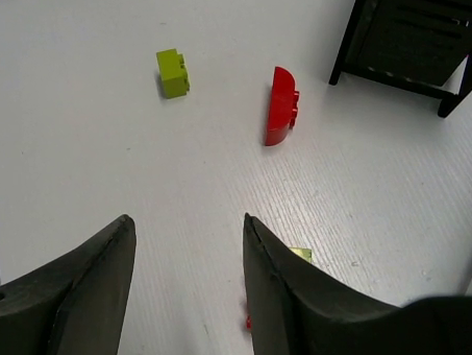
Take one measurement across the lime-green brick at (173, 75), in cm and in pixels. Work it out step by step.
Real span ≈ 4.2 cm
Opposite edges: (168, 50), (178, 96)
Apparent span = √((178 − 168)² + (96 − 50)²) = 47 px
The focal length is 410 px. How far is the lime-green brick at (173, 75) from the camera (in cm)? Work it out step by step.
Distance = focal length × real span / apparent span = 410 × 4.2 / 47 = 36.6 cm
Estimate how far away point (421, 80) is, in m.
0.352
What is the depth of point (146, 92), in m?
0.398
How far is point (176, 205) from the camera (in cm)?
35.6
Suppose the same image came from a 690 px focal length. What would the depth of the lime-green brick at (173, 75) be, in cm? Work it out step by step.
Distance = focal length × real span / apparent span = 690 × 4.2 / 47 = 61.7 cm
